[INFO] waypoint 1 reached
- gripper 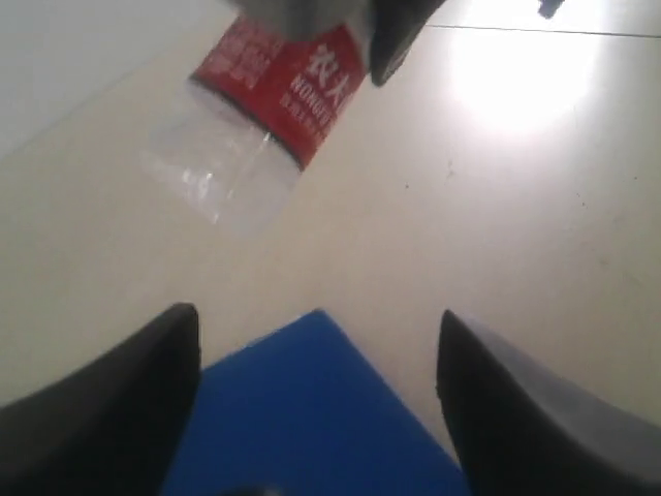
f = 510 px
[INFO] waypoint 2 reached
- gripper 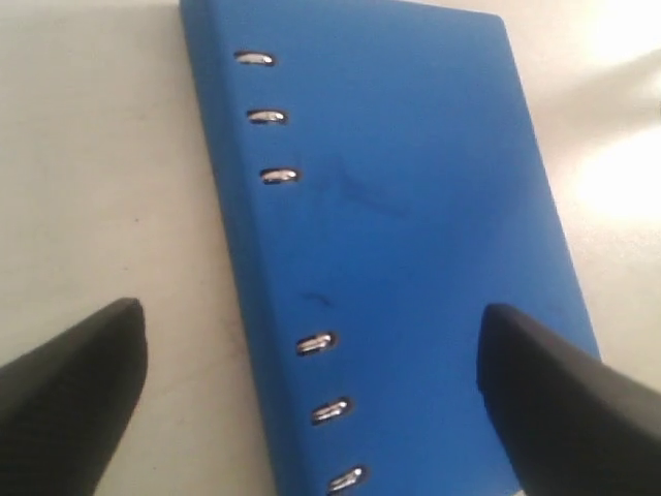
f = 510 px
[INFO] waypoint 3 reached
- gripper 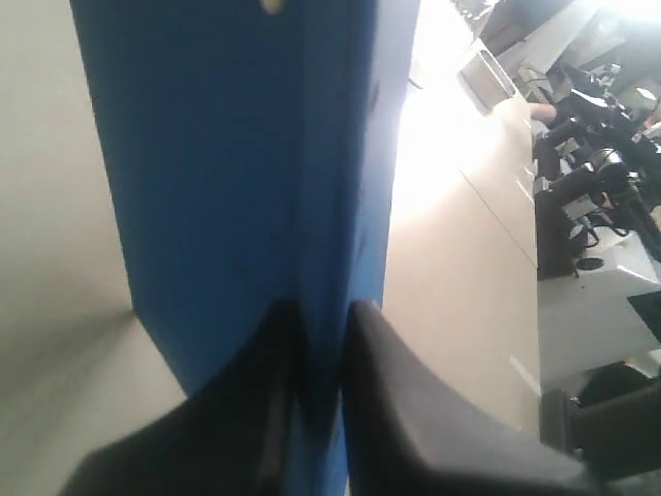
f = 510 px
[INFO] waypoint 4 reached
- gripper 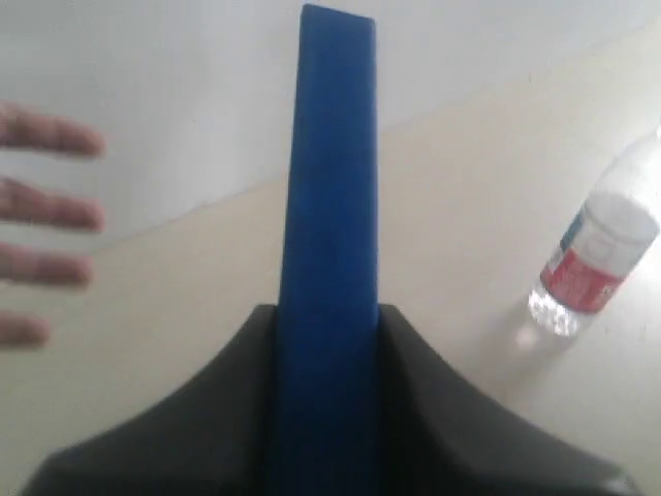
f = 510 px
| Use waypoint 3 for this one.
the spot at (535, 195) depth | 1215 mm |
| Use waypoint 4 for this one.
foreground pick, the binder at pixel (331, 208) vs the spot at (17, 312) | The binder at pixel (331, 208) |
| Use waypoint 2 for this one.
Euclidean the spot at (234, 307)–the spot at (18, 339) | 58 mm |
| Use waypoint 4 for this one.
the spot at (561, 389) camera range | 452 mm |
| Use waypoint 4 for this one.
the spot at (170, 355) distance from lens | 417 mm |
